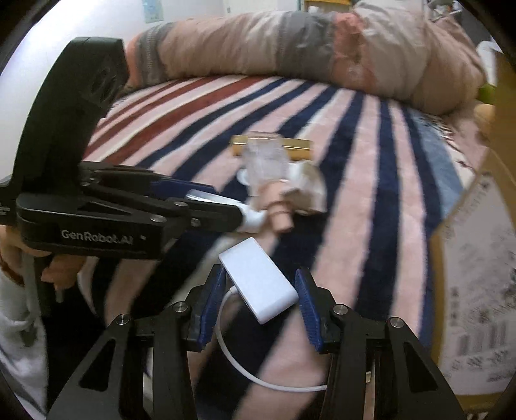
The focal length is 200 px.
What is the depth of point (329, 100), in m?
0.34
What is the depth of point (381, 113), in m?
0.32
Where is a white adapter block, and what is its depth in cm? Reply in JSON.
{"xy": [264, 288], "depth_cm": 10.9}
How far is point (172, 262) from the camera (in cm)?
14.2
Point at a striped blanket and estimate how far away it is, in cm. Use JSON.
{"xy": [391, 174], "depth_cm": 19.3}
